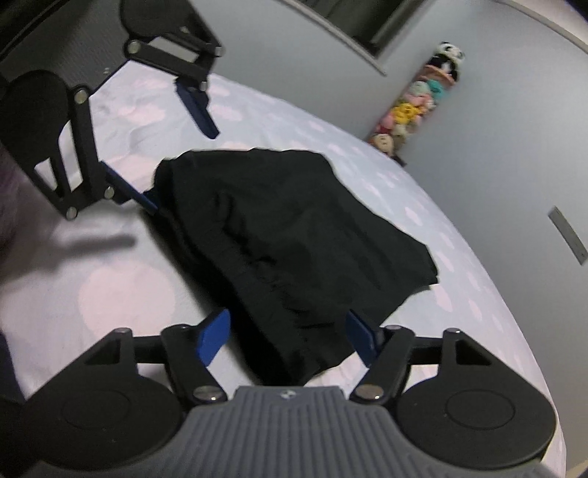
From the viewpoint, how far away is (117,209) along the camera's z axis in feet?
0.640

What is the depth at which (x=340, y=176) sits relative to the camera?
1.743ft

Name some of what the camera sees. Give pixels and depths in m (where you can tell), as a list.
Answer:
- garment [294,221]
- bed [122,293]: 0.159 m

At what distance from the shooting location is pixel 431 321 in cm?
35.1

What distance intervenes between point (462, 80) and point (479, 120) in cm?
36.1

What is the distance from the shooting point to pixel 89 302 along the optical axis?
0.140m

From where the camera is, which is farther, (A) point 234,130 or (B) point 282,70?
(B) point 282,70

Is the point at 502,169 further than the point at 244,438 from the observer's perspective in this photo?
Yes

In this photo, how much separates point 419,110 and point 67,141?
205.9 centimetres

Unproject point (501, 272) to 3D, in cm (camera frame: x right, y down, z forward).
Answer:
(132.6, 16.2, 136.4)

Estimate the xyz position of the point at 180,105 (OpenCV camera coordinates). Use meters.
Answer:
(-0.183, -0.235, 0.387)

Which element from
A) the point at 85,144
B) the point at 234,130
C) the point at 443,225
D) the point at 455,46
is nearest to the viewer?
the point at 85,144

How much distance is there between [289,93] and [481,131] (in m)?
1.323

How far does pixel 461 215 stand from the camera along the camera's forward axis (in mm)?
1584

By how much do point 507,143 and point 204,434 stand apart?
203.5cm

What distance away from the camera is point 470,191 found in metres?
1.525

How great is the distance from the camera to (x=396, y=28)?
4.489 ft

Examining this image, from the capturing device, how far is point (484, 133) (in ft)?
4.635
